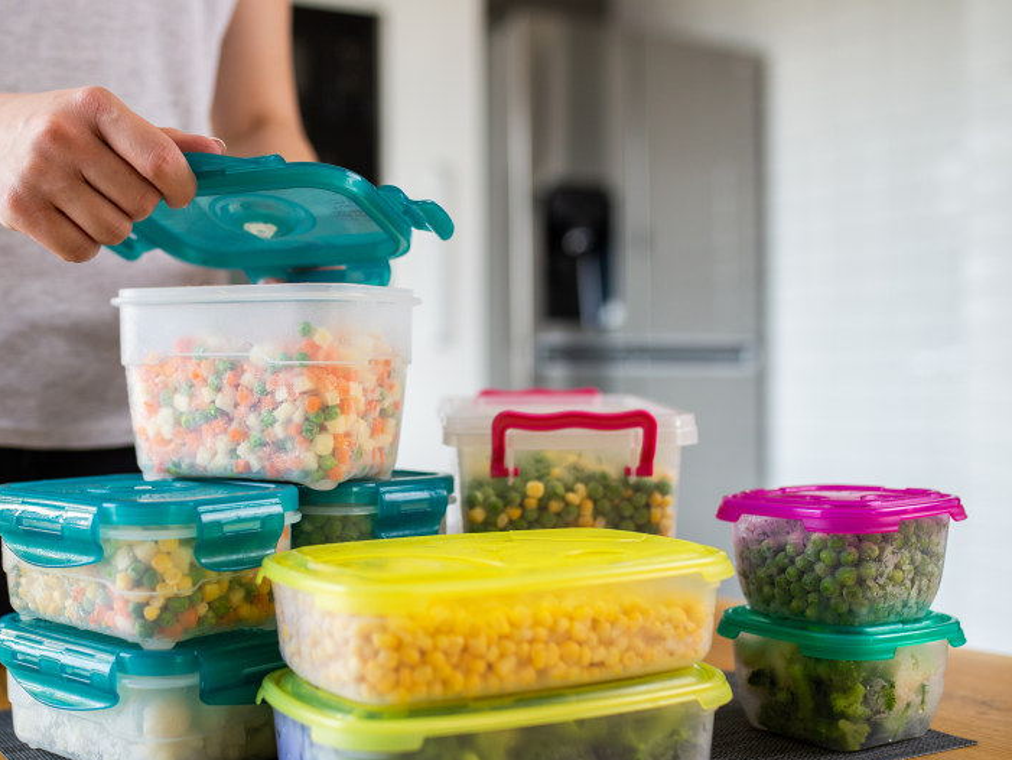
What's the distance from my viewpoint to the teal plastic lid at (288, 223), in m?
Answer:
0.878 m
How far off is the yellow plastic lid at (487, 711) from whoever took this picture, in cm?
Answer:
68.4 cm
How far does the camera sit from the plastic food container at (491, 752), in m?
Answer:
0.688 m
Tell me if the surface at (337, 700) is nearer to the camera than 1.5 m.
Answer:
yes
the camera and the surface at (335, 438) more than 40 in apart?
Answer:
no
